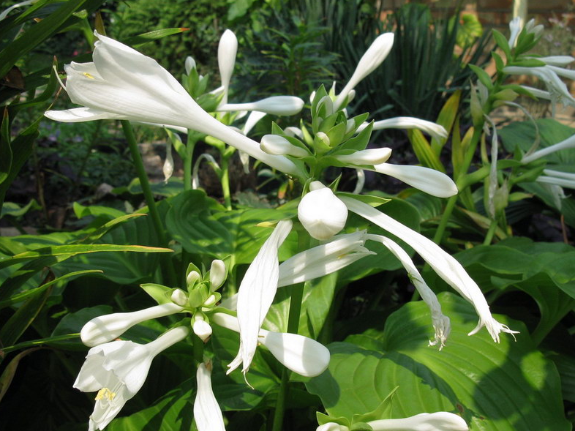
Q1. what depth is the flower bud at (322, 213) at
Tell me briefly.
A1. Maybe 358 mm.

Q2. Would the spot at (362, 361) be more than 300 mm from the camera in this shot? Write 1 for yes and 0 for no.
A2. 1

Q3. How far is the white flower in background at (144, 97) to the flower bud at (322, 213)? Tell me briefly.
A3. Just about 97 mm.

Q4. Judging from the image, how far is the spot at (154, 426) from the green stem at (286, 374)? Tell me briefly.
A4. I'd say 106 mm.

